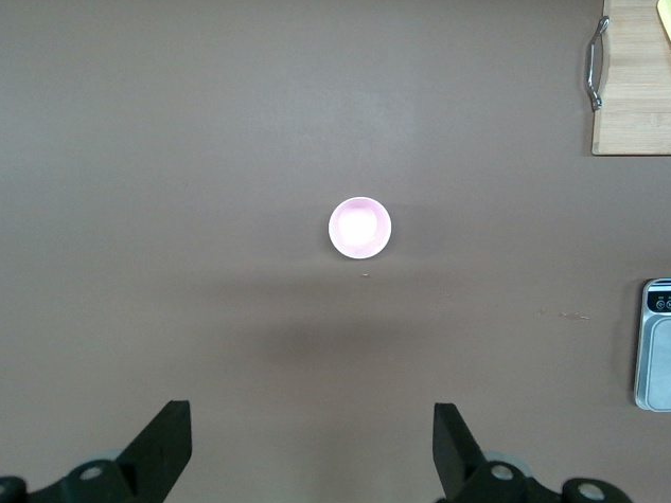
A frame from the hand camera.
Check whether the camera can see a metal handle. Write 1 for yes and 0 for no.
1
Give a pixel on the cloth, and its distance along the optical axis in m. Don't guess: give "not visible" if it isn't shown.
not visible
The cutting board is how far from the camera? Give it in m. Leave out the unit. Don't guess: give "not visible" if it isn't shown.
0.547
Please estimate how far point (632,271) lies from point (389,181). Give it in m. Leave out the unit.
0.383
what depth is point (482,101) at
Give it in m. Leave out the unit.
0.559
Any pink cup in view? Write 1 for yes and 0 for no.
1
